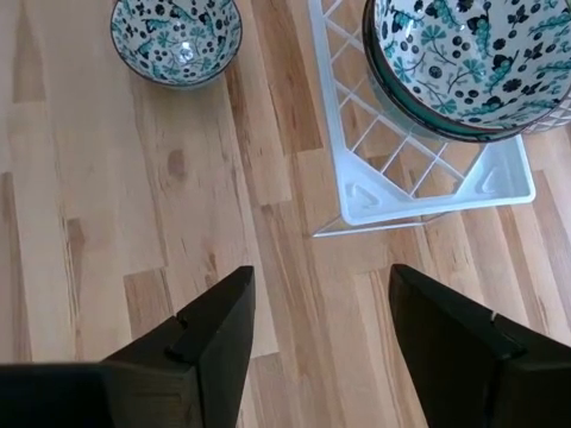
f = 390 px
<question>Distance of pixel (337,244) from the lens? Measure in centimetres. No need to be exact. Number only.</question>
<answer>40</answer>
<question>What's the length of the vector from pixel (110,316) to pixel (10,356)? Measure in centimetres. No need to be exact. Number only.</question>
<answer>9</answer>
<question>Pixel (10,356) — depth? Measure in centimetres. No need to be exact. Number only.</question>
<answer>35</answer>
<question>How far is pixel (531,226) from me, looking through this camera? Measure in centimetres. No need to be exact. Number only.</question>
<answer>43</answer>
